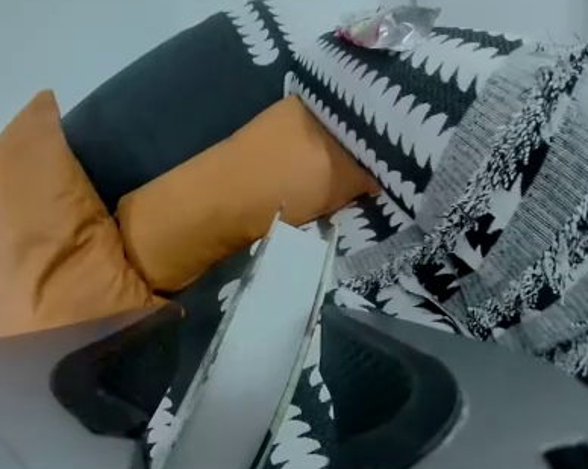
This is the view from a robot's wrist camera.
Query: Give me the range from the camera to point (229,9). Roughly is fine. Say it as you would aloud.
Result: Twenty-seven centimetres.
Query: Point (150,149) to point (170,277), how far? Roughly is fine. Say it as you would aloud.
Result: Twenty centimetres.
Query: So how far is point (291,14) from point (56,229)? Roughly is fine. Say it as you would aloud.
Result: Fifty-two centimetres.
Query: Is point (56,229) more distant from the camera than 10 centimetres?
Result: Yes.
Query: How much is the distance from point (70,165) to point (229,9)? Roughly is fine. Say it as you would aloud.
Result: Thirty-seven centimetres.
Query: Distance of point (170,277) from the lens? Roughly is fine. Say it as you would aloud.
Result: Twenty-seven centimetres.
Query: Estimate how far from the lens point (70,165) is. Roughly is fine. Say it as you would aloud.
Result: Nineteen centimetres.
